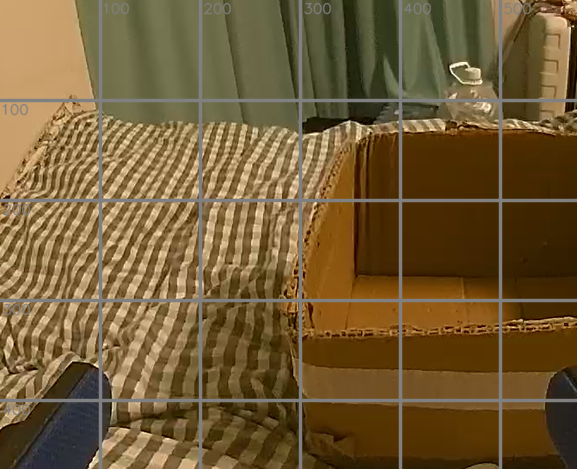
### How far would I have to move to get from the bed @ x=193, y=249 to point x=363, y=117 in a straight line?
207.6 cm

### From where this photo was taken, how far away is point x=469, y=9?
211.8 cm

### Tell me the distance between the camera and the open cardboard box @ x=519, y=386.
24.6 cm

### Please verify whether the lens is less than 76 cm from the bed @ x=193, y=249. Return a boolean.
True

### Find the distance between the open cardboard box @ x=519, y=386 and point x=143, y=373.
27.0 cm

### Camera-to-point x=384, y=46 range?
228.2 cm

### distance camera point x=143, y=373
38.6 cm

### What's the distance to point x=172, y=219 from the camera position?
62.4 cm

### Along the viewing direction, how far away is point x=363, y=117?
250.5 cm

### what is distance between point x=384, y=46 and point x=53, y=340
214.3 cm

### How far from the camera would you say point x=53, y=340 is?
48.5 cm

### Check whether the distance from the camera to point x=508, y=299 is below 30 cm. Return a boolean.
False

